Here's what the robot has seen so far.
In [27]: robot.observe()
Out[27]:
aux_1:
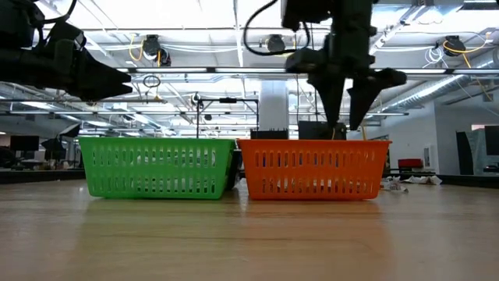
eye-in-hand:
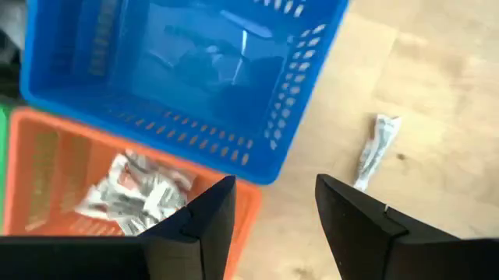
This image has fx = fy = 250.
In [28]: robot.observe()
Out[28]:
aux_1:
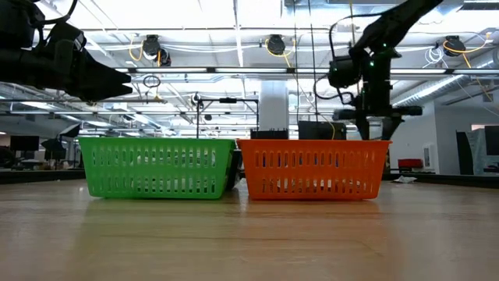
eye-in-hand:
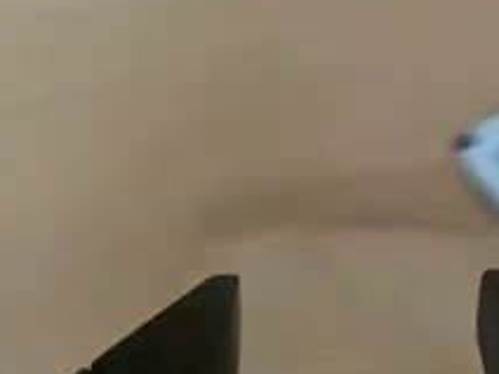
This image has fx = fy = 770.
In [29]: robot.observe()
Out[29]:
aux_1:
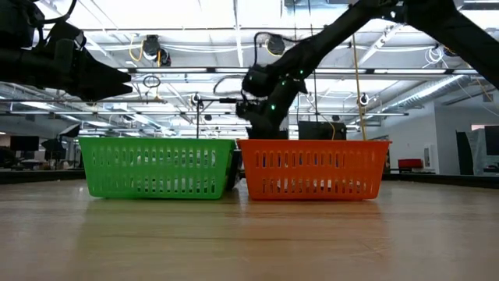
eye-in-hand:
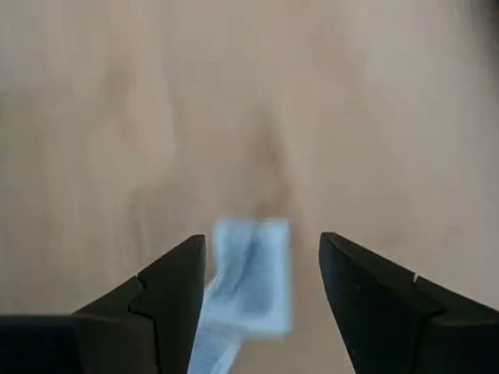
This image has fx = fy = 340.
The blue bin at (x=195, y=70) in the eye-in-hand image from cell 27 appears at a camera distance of 185 millimetres.
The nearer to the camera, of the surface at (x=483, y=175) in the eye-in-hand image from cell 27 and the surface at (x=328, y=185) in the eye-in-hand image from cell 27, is the surface at (x=328, y=185) in the eye-in-hand image from cell 27.
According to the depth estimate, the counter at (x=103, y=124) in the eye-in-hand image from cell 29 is 167 millimetres from the camera.
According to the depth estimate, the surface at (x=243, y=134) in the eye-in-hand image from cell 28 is 187 millimetres from the camera.
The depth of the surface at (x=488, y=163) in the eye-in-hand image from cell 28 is 186 millimetres.
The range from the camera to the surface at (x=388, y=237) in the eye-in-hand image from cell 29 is 158 millimetres.
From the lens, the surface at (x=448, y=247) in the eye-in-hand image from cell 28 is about 188 millimetres away.
